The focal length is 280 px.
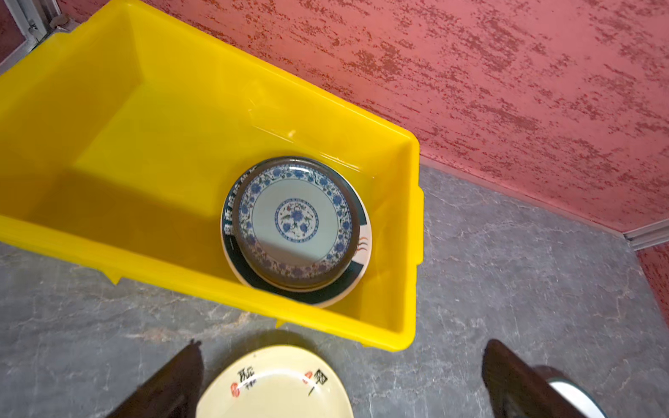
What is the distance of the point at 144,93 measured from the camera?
0.36m

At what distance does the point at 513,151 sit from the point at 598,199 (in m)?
0.26

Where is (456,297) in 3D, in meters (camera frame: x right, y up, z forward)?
(0.174, -0.117, 0.407)

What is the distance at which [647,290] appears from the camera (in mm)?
583

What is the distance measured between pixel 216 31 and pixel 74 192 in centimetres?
24.7

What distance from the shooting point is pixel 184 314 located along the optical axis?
0.28m

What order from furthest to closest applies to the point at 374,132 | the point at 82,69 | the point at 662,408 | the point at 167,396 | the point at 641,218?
the point at 641,218
the point at 662,408
the point at 374,132
the point at 82,69
the point at 167,396

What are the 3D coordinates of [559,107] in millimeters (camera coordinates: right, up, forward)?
(336, 142, 407)

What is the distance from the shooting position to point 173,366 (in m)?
0.08

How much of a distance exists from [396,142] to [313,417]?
299mm

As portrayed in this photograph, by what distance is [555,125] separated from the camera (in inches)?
17.17

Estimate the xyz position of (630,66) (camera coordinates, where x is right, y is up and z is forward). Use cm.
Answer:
(37.9, 17.1, 34.4)

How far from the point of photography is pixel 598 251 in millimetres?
581

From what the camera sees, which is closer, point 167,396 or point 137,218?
point 167,396

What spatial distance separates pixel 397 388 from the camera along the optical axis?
32.7 cm

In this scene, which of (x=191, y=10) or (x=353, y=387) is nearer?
(x=353, y=387)

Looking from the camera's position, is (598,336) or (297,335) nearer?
(297,335)

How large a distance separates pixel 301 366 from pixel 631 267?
2.419 ft

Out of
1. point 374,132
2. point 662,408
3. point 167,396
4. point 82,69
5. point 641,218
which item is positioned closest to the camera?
point 167,396

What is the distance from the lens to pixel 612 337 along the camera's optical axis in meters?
0.49

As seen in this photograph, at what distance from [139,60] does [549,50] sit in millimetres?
504

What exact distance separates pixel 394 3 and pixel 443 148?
0.859ft

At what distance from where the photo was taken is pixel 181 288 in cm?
21.0
